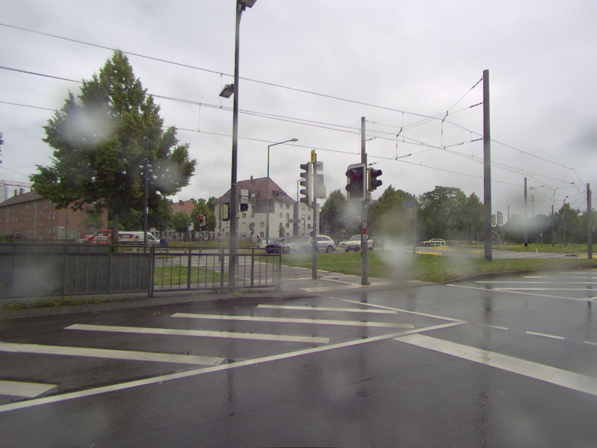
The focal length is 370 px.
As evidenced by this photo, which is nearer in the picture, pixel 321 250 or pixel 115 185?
pixel 321 250

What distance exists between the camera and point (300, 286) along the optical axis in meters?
9.07

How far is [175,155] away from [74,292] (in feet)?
82.2

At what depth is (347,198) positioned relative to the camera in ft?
33.1

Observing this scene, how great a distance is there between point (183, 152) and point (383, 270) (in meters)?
23.4

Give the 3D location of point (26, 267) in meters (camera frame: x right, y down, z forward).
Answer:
(-4.54, 0.70, 6.20)

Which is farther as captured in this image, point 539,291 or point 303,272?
point 303,272

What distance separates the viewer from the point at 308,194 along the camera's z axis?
1218 cm

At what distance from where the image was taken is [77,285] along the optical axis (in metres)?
6.50

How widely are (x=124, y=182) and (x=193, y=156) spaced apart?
209 inches

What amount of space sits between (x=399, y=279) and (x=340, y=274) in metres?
2.11

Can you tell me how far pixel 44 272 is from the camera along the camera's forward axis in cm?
630

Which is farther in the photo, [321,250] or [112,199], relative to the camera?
[112,199]

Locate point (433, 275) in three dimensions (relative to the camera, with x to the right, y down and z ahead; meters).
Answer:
(4.01, 1.46, 10.84)

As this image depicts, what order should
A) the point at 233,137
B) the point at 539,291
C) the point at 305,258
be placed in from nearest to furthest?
the point at 233,137
the point at 539,291
the point at 305,258

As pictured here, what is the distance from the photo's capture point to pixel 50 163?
86.0 feet

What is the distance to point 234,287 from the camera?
797 cm

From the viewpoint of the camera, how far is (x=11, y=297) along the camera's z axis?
6.32m

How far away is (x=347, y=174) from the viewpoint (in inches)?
392

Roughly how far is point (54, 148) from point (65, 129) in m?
4.67

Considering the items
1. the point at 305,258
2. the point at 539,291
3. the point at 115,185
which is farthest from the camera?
the point at 115,185

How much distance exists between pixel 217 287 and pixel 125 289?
5.82ft

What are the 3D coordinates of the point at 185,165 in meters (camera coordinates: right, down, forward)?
(-8.89, -4.44, 29.13)
